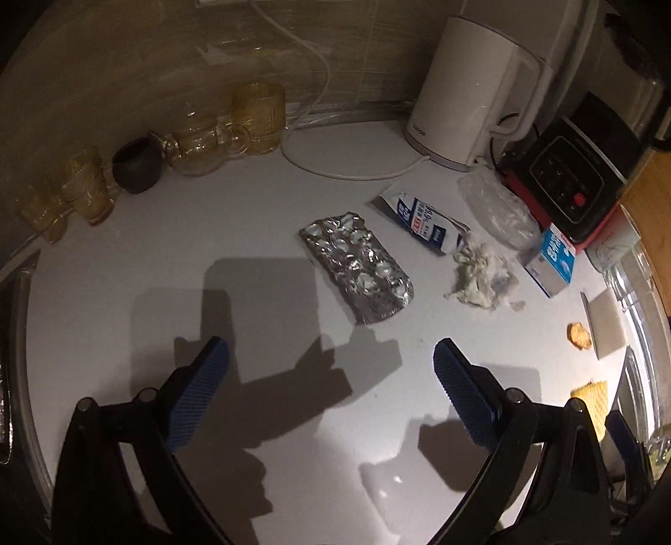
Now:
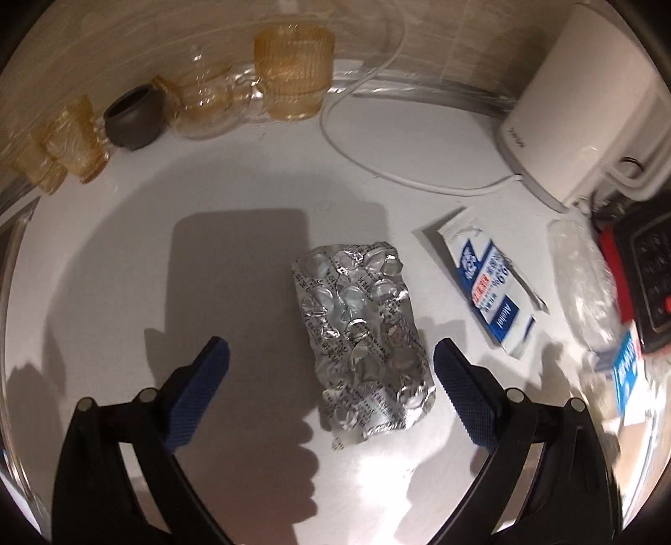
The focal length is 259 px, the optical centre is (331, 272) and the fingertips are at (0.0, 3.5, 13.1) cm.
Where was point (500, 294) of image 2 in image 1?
[430, 225]
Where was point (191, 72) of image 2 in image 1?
[187, 125]
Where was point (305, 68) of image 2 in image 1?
[270, 114]
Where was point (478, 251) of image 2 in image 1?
[408, 204]
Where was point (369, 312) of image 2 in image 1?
[353, 250]
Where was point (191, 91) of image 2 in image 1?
[190, 140]
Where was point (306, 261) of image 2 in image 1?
[308, 229]
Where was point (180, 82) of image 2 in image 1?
[180, 133]
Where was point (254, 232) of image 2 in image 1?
[266, 224]
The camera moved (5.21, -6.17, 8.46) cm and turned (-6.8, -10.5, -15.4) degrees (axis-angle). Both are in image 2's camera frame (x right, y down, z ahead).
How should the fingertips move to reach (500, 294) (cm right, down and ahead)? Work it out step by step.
Same point in image 1: (430, 225)
Lens distortion: too large to triangulate
Estimated depth ≈ 15.6 cm
Right of the camera ≈ 12.1 cm
Down from the camera ≈ 1.5 cm
From the fingertips = (right, down, depth) - fingertips = (12.1, 1.5, 15.6) - (0.0, 3.5, 13.1) = (12.1, -2.0, 2.5) cm
Would closing now pinch that exact spot? no
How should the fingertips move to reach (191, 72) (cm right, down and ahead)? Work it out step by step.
Same point in image 1: (187, 125)
Lens distortion: too large to triangulate
Estimated depth ≈ 14.9 cm
Right of the camera ≈ -12.2 cm
Down from the camera ≈ -17.5 cm
From the fingertips = (right, down, depth) - fingertips = (-12.2, -17.5, 14.9) - (0.0, 3.5, 13.1) = (-12.2, -21.0, 1.8) cm
Would closing now pinch that exact spot? no
